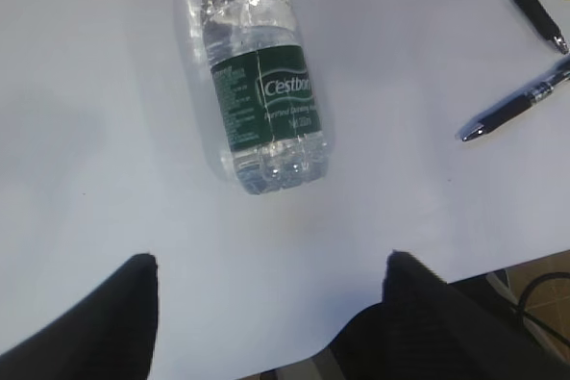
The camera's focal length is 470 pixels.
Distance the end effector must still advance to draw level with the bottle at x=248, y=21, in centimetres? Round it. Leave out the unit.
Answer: 18
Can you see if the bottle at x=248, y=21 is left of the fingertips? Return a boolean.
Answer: True
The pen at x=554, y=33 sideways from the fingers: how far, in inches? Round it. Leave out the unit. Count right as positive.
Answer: +8
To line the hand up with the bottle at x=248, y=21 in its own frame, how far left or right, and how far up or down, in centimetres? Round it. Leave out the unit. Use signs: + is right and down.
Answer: -1, -5
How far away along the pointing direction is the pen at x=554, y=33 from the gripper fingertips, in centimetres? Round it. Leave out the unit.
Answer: 25
